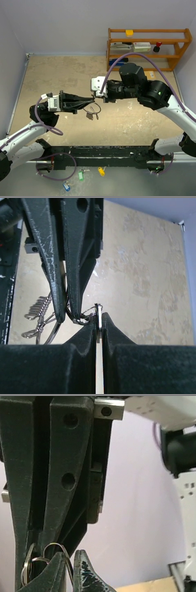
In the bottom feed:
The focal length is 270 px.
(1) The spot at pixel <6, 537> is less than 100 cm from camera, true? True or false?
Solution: true
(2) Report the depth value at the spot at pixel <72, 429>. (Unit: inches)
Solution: 5.5 in.
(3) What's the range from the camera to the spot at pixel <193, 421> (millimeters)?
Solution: 426 mm, roughly.
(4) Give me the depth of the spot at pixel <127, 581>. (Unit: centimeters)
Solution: Around 83.7 cm.
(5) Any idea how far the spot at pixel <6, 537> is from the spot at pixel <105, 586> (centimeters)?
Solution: Close to 80.2 cm.
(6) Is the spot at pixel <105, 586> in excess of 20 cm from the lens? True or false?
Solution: false
